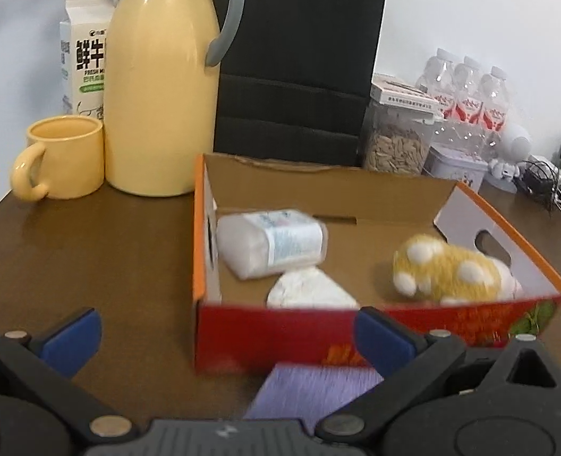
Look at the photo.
The image puts the point at (x=501, y=121) at a depth of 655 mm.
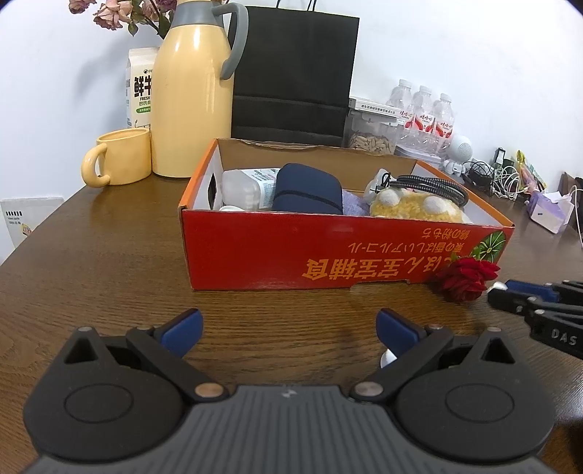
The image puts the point at (x=312, y=255) at a depth of 196 mm.
